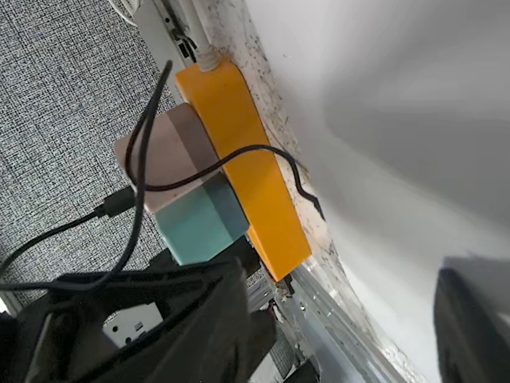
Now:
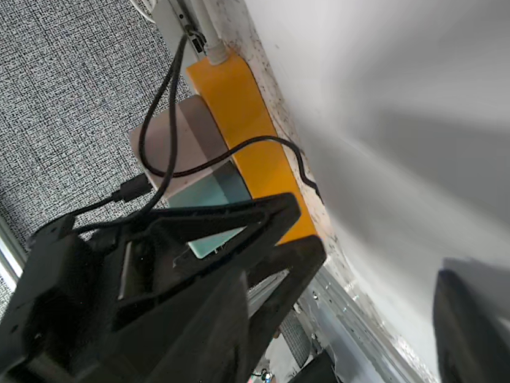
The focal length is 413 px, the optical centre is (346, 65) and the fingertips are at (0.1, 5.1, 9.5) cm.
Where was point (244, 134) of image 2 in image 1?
[236, 143]
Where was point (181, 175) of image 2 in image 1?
[168, 188]
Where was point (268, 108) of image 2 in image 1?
[261, 117]
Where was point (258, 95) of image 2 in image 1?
[251, 103]
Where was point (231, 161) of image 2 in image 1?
[221, 172]
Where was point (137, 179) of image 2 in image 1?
[122, 193]
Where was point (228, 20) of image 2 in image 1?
[220, 25]
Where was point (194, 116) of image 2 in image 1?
[183, 125]
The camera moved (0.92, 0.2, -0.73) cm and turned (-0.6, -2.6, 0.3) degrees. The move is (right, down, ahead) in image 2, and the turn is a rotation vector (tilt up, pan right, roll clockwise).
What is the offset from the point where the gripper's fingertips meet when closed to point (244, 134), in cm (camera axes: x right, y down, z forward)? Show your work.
Match in image 1: (236, 143)
Lens distortion: small
With the camera's turn undone = (236, 143) rotated by (0.6, 2.6, -0.3) degrees = (256, 138)
Parallax in x = 256 - 244 = 12 px
Pixels from centre = 256 - 346 = -90 px
Depth = (focal length × move right - pixels from centre × move ahead) / parallax = (413 × 0.92 - (-90) × (-0.73)) / 12 = (379.96 - 65.7) / 12 = 314.26 / 12 = 26.2 cm
Right of the camera ≈ -6.5 cm
Down from the camera ≈ 4.0 cm
Offset = (right, down, depth) - fingertips = (-6.5, 4.0, 26.2) - (0.1, 5.1, 9.5) = (-6.6, -1.1, 16.7) cm
If I closed now, would that point be between the fingertips? no
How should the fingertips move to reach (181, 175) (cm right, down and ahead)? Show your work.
Match in image 1: (168, 188)
Lens distortion: small, but non-square pixels can throw off triangulation
Depth by eye ≈ 24.4 cm
Right of the camera ≈ -9.7 cm
Down from the camera ≈ 6.0 cm
Offset = (right, down, depth) - fingertips = (-9.7, 6.0, 24.4) - (0.1, 5.1, 9.5) = (-9.8, 0.9, 14.9) cm
If I closed now, would that point be between the fingertips? no
